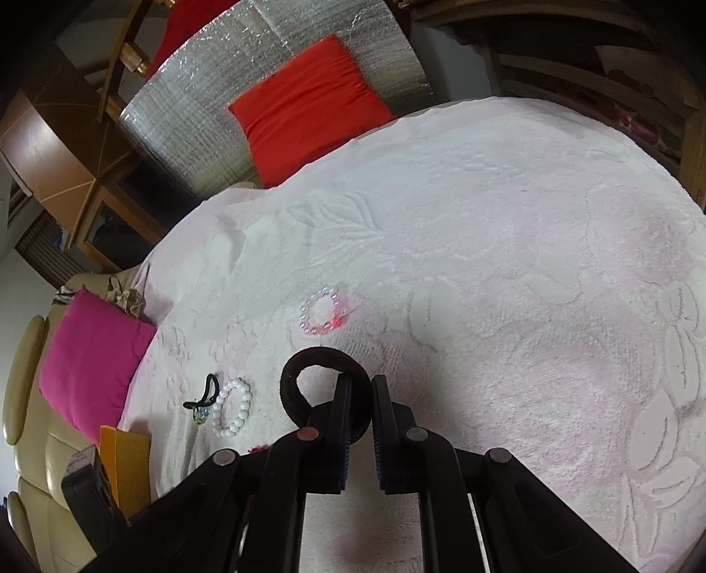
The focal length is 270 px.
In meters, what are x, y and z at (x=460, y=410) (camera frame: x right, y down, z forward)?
(0.065, 0.063, 0.154)

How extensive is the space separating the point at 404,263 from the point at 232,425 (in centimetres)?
23.3

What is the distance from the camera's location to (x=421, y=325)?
0.646 feet

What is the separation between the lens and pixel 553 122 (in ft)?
0.789

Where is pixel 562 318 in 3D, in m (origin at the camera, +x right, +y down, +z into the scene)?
(0.140, 0.005, 0.147)

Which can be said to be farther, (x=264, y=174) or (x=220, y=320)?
(x=264, y=174)

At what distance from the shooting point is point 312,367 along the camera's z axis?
0.226m

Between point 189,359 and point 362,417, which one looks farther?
point 189,359

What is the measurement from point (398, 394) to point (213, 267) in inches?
18.34

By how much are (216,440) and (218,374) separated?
0.271 feet

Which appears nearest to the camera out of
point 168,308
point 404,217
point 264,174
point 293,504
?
point 293,504

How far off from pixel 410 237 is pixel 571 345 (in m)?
0.171

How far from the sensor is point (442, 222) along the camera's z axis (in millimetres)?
240

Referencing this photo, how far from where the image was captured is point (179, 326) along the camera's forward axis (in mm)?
443

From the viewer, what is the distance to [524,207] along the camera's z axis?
203mm

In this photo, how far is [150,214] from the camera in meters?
0.756

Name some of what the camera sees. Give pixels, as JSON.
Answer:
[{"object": "dark brown hair band", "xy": [300, 383]}]

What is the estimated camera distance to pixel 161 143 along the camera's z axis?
26.61 inches
